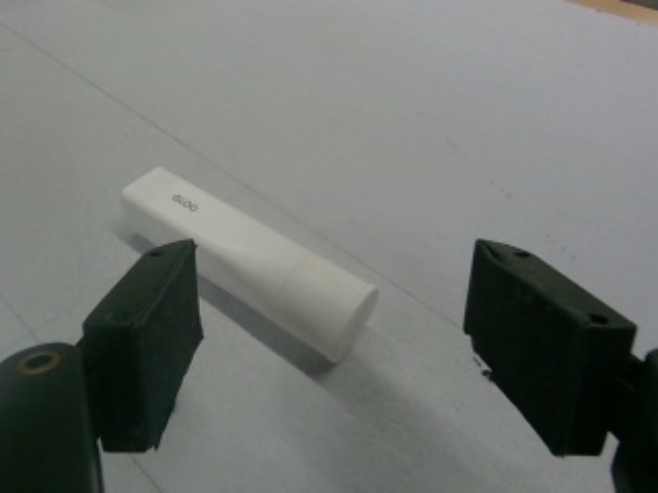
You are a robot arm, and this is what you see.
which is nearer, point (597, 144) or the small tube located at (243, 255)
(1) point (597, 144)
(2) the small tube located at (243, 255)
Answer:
2
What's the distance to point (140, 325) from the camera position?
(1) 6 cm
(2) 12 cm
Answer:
1
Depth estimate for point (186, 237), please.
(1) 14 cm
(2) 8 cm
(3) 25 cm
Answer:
1
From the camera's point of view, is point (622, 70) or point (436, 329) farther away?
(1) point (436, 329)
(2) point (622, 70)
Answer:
2
